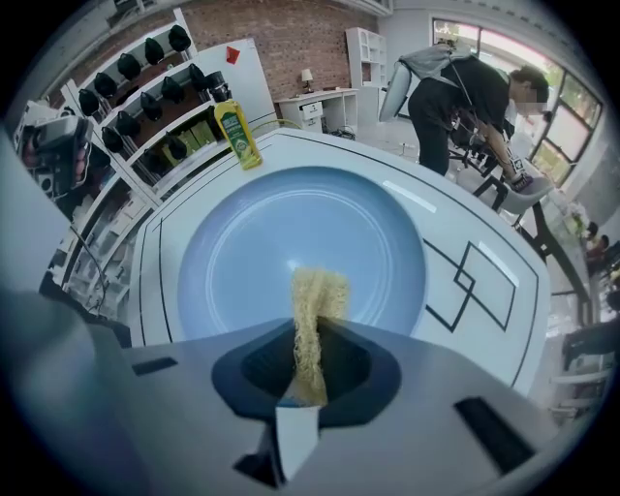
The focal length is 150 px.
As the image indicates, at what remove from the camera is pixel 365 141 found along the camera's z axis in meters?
1.839

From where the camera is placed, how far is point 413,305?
99 millimetres

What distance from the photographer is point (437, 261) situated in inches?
4.95

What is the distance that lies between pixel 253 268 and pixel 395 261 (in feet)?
0.484

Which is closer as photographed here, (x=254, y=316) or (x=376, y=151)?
(x=254, y=316)

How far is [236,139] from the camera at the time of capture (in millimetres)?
231

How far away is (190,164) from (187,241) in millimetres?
1507

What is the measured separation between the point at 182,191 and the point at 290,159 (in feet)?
1.081

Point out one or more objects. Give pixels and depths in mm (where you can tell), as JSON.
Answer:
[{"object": "blue plate", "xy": [242, 258], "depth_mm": 167}, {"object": "yellow bottle", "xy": [237, 135], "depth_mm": 225}, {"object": "yellow sponge", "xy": [315, 298]}]

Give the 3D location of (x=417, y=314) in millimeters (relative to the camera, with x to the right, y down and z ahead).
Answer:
(84, 54, 93)

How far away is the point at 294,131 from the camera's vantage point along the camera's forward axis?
38.5cm

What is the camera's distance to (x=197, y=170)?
1498 mm

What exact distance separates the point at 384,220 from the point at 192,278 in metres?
0.231

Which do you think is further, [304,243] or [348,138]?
[348,138]

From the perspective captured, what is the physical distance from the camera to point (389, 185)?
19.2 cm

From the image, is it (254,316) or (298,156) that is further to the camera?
(298,156)

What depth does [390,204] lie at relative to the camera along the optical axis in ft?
0.440

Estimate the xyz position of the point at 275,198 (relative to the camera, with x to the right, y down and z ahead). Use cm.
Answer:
(-4.9, -6.7, 20.1)
